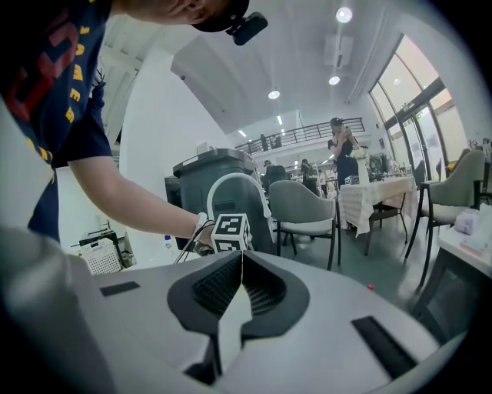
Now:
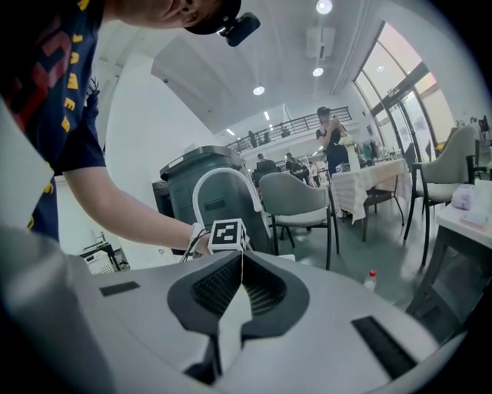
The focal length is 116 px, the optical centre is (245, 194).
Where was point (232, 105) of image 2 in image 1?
[246, 107]
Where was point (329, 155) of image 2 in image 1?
[339, 165]
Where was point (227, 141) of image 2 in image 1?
[238, 143]
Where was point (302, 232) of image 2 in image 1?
[305, 241]
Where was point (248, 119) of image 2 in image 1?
[261, 122]
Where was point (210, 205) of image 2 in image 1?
[219, 205]
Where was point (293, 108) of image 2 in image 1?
[306, 114]
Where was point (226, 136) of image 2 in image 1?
[238, 137]
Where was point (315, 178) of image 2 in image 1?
[323, 186]
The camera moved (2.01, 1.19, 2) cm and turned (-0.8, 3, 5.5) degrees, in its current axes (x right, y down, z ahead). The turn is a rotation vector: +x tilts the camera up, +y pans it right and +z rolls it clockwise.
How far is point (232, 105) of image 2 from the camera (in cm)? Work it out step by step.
Same point in image 1: (246, 107)
Lens distortion: too large to triangulate
Depth ≈ 442.1 cm
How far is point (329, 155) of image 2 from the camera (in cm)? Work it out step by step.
Same point in image 1: (339, 165)
Lens distortion: too large to triangulate
Depth ≈ 128.1 cm
